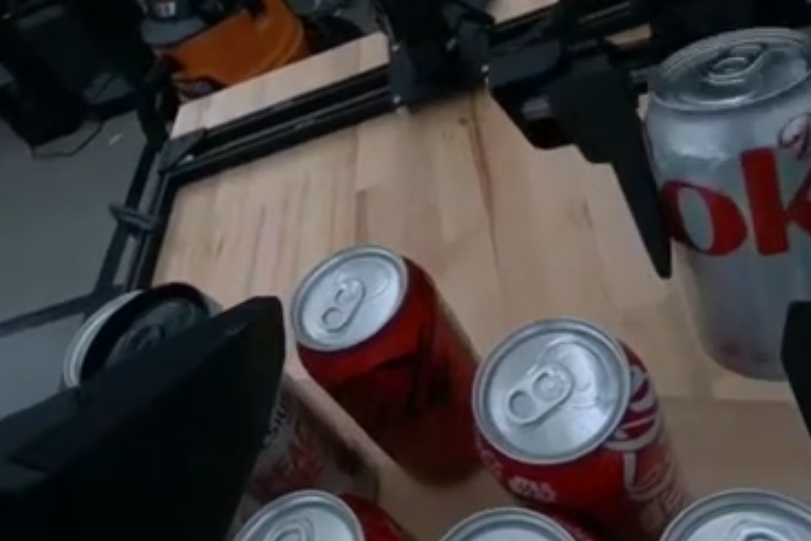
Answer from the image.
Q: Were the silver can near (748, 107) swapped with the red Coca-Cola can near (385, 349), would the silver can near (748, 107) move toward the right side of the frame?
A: no
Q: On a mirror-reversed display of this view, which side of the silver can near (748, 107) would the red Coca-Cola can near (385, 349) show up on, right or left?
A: right
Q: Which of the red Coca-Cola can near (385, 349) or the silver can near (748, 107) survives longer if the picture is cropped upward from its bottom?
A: the silver can
